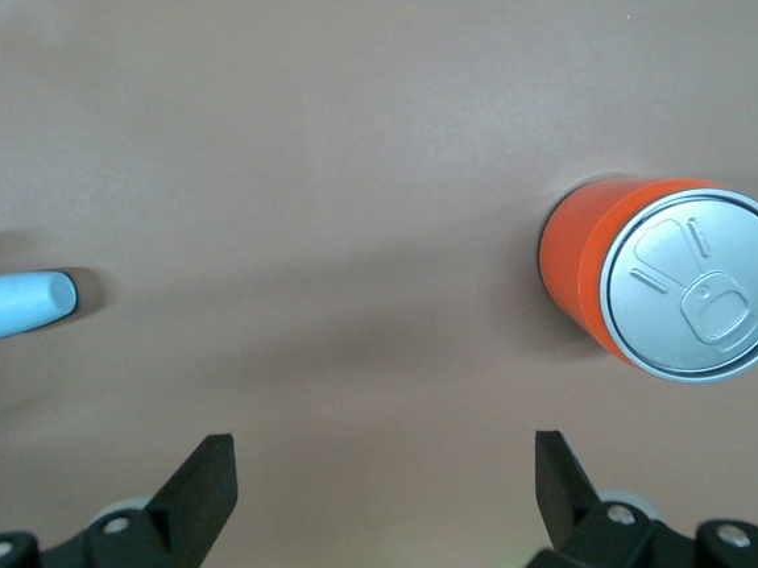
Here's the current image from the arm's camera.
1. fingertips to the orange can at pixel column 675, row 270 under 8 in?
nope
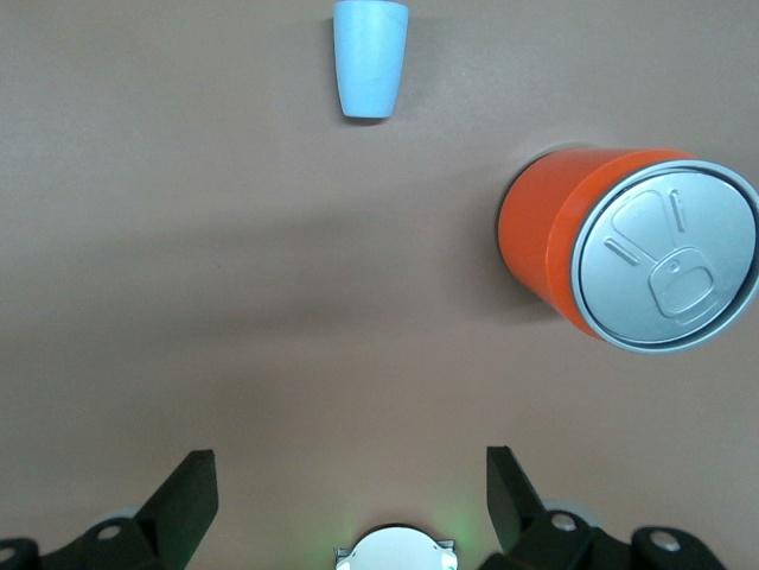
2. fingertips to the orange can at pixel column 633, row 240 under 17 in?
yep
